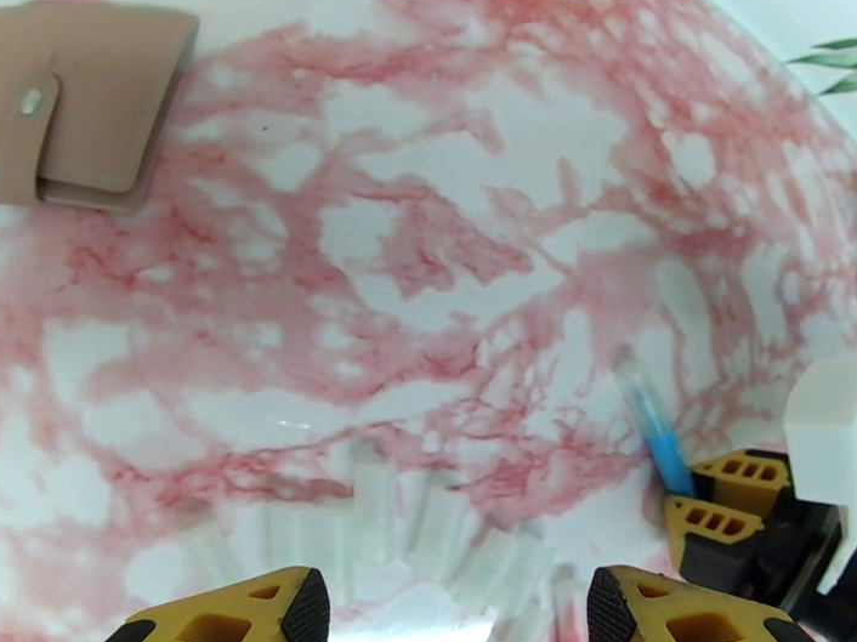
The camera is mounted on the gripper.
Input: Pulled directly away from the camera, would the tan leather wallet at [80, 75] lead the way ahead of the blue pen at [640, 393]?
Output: no
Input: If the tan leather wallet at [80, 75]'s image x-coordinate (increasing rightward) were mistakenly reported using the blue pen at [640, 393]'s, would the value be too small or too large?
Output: too large
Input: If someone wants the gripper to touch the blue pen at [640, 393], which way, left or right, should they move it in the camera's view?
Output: right
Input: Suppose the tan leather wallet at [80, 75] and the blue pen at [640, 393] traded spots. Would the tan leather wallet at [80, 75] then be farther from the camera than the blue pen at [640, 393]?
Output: yes
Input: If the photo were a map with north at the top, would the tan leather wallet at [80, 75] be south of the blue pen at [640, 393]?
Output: no
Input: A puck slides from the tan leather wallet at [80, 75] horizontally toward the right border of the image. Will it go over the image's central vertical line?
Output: yes
